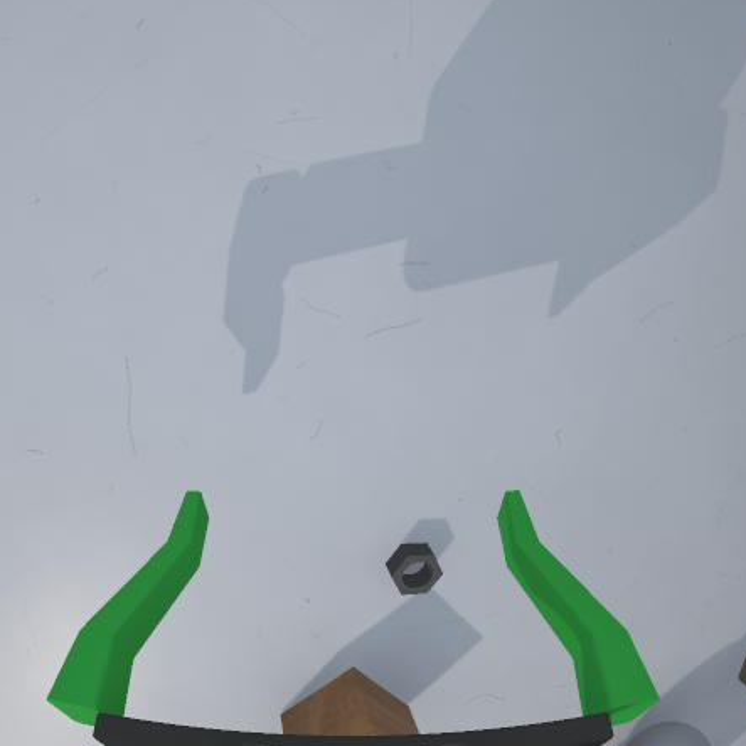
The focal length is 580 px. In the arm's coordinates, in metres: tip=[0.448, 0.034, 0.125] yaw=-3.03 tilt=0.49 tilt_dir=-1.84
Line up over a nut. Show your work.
Nut: at (418, 578)
Going straight down, the gripper lands at: (331, 457)
Offset right in the picture ≈ 0.029 m
Offset up in the picture ≈ -0.048 m
Picture right, in the arm's axes = (cos(yaw), sin(yaw)) = (cos(-3.03), sin(-3.03)) = (-0.994, -0.111)
Picture up, in the arm's axes = (-sin(yaw), cos(yaw)) = (0.111, -0.994)
Move = offset right × picture right + offset up × picture up = 0.029 × (-0.994, -0.111) + (-0.048) × (0.111, -0.994) = (-0.034, 0.044) m
Goal = tip + move = (0.448, 0.034) + (-0.034, 0.044) = (0.414, 0.078) m
Distance to move = √((-0.034)² + 0.044²) = 0.056 m
Lined up already (within 0.02 m)? 0.056 ≥ 0.02, so no
